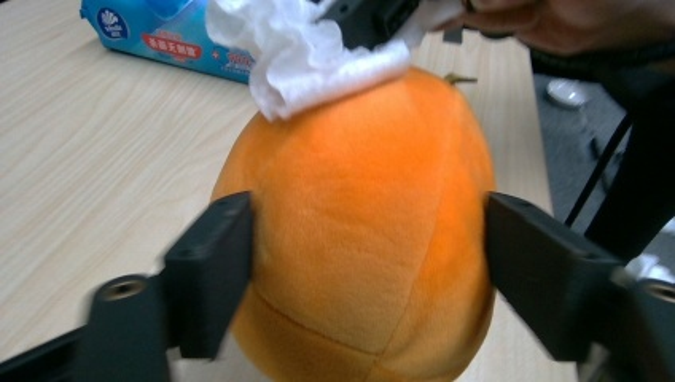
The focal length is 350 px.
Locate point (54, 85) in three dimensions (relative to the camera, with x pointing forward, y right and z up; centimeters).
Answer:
(30.3, -25.0, 9.4)

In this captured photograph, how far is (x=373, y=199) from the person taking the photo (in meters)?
0.08

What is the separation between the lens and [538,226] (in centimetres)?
7.3

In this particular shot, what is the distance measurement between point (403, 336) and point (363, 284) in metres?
0.01

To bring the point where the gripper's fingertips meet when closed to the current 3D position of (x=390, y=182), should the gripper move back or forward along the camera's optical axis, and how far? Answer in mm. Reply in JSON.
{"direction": "back", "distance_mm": 33}

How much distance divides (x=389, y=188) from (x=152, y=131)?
0.25 m

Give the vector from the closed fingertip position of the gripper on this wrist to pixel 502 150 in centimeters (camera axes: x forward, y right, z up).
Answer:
(15.8, 12.0, 4.0)

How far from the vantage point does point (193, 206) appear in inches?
8.82

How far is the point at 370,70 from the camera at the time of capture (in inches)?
4.12

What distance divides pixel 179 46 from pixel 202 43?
27mm

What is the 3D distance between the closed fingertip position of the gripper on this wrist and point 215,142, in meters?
0.19

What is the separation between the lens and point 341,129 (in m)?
0.09

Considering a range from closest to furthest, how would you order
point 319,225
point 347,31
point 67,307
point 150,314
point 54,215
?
point 150,314, point 319,225, point 347,31, point 67,307, point 54,215

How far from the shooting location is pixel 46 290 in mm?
185

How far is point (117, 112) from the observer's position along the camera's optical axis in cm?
28.2

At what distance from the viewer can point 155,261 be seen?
19.8cm

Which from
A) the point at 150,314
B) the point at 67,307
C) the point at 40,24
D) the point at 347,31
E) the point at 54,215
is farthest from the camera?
the point at 40,24

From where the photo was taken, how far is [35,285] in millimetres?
186

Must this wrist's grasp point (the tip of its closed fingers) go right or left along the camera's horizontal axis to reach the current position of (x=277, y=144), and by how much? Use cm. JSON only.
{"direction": "left", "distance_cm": 2.5}

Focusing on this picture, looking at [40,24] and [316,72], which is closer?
[316,72]

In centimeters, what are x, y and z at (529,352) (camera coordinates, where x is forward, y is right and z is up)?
(17.3, 9.7, -8.2)

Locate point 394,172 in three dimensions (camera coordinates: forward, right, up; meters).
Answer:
(0.082, 0.013, 0.004)

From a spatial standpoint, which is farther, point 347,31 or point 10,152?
point 10,152

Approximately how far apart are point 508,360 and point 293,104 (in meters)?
0.17

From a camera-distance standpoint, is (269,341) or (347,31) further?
(347,31)

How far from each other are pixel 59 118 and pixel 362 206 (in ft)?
1.01

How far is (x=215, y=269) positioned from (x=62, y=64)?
1.228ft
